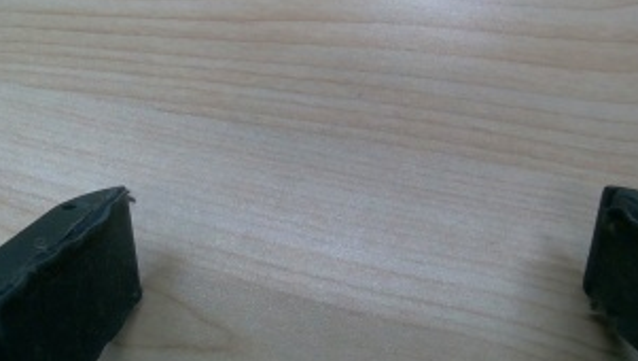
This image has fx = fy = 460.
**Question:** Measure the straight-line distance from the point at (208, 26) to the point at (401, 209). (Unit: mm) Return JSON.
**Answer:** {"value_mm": 67}

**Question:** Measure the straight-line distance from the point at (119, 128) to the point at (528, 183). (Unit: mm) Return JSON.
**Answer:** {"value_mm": 89}

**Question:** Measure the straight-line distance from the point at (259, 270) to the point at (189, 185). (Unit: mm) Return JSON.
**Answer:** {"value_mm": 24}

